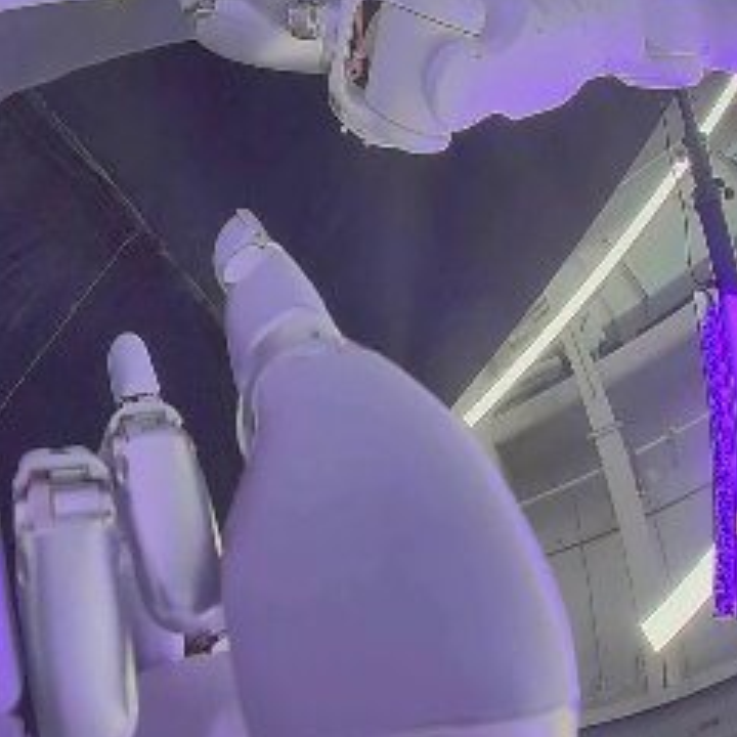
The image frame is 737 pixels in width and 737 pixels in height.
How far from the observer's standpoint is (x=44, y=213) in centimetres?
58.2

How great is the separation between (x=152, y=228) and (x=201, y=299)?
168 millimetres

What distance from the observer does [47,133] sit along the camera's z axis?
2.043ft

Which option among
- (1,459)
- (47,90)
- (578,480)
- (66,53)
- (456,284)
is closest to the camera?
(66,53)

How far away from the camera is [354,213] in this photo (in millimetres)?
973

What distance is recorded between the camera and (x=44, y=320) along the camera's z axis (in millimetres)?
540

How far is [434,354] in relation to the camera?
1199 mm

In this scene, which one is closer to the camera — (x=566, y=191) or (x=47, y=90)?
(x=47, y=90)

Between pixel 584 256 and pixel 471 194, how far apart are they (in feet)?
8.106

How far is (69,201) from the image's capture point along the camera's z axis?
634 millimetres

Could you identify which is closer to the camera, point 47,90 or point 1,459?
point 1,459

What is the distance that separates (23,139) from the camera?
570 mm

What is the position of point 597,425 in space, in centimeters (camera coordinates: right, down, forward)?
(143.9, 25.3, 245.5)

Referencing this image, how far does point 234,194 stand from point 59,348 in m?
0.467

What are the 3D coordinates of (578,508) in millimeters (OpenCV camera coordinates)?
(1520, 743, 2767)

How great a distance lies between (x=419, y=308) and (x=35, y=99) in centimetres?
100.8

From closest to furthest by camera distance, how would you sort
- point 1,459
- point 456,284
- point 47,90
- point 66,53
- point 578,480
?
1. point 66,53
2. point 1,459
3. point 47,90
4. point 456,284
5. point 578,480

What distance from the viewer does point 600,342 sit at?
3.203 m

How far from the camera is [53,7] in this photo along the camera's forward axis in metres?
0.182

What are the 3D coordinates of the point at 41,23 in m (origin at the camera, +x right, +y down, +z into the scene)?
(-0.196, -0.192, 0.180)

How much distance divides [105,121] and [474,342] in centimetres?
105.5

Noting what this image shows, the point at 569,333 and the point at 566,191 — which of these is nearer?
the point at 566,191

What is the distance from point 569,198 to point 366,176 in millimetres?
652
